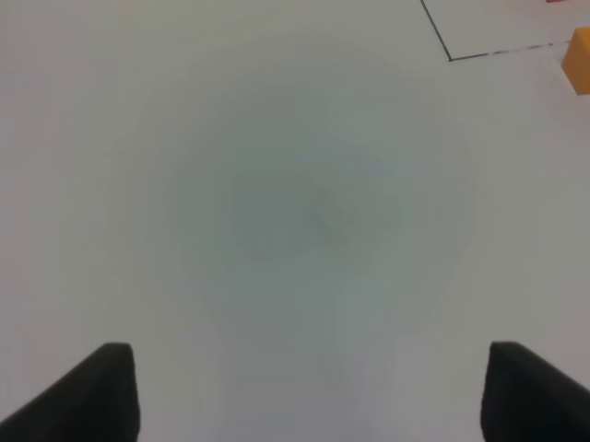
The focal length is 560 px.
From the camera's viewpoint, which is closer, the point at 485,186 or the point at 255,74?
the point at 485,186

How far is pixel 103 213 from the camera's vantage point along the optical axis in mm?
443

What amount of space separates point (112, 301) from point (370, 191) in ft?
0.680

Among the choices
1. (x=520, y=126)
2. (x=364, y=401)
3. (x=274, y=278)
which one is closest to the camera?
(x=364, y=401)

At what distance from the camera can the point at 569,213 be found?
1.367 ft

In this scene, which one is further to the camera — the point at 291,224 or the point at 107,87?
the point at 107,87

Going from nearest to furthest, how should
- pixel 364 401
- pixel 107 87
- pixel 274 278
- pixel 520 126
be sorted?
pixel 364 401, pixel 274 278, pixel 520 126, pixel 107 87

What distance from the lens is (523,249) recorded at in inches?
15.81

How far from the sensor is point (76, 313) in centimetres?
39.3

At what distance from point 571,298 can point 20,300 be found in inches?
14.96

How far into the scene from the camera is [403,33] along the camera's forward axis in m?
0.545

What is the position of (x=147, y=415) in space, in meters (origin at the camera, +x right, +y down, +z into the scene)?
(-0.090, 0.122, 0.348)

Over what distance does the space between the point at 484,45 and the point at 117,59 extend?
350 mm

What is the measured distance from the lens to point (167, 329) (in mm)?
382

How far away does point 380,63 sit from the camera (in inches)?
20.55

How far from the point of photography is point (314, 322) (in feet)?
1.242

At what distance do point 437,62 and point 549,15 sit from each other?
13.0cm

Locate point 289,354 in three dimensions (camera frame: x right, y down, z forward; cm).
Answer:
(-0.3, 9.0, 36.6)

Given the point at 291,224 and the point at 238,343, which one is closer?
the point at 238,343

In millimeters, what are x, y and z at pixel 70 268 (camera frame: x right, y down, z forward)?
(-164, 37, 415)

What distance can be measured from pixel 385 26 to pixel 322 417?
0.381 m

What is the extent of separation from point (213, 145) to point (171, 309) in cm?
15.3

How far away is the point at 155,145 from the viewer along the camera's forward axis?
0.481 m
